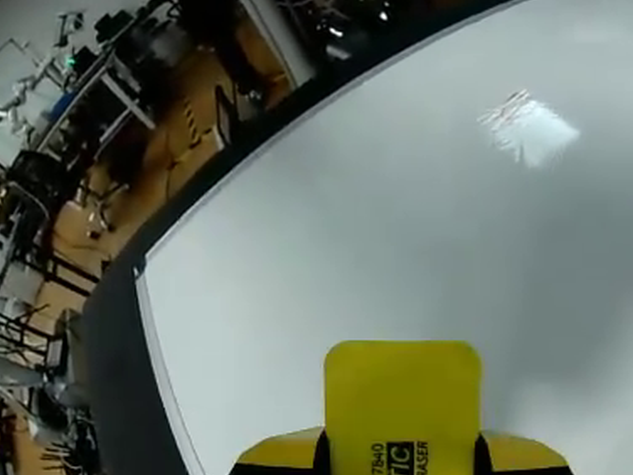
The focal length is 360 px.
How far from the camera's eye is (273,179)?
322mm

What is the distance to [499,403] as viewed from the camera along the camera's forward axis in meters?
0.155

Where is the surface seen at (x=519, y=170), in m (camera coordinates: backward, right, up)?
(-0.213, 0.136, 0.050)

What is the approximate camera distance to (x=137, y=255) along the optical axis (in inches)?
15.24

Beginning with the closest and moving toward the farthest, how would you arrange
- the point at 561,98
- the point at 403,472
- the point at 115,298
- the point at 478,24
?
the point at 403,472 → the point at 561,98 → the point at 478,24 → the point at 115,298

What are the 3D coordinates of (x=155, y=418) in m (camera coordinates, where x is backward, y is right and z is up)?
(-0.267, -0.154, -0.151)

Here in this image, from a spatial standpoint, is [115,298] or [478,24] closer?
[478,24]

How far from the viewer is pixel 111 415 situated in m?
0.302

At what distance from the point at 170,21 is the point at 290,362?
421.1 cm

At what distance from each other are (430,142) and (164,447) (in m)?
0.335

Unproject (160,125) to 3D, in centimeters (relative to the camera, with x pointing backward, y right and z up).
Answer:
(-265.9, -132.8, 93.4)

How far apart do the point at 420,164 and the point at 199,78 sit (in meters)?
3.104

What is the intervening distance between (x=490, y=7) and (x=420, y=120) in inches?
8.85

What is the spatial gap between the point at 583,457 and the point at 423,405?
12.7 centimetres

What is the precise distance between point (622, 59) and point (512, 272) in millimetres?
264

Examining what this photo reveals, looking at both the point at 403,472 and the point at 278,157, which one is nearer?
the point at 403,472

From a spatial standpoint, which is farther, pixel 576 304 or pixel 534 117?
pixel 534 117

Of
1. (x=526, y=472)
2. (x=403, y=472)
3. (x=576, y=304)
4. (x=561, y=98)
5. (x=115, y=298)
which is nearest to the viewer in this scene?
(x=526, y=472)

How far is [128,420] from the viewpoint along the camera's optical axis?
0.285 meters

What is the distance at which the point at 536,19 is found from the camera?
0.289 m

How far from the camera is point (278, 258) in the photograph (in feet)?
0.894

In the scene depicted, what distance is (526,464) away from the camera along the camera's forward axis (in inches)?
2.45

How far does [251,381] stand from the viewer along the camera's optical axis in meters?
0.234
